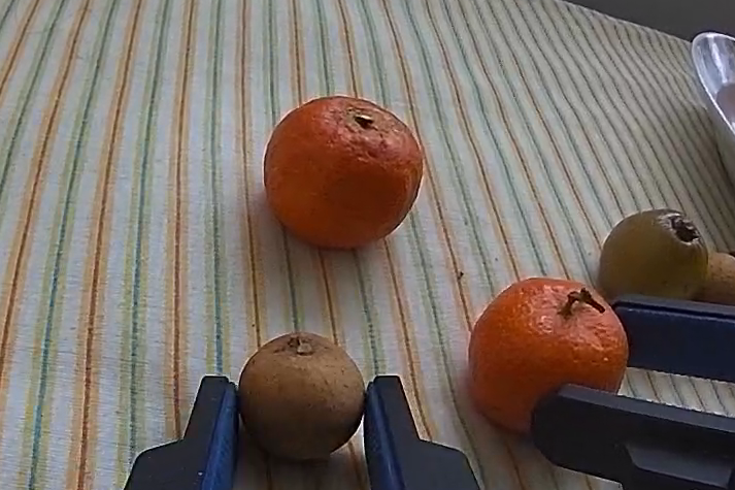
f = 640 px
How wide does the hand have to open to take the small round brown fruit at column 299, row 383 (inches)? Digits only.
0.9
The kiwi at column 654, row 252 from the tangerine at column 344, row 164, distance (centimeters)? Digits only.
9.2
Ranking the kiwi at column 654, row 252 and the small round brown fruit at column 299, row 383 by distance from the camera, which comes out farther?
kiwi
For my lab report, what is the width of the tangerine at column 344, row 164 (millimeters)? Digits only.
38
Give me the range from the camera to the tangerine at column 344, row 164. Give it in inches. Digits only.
5.6
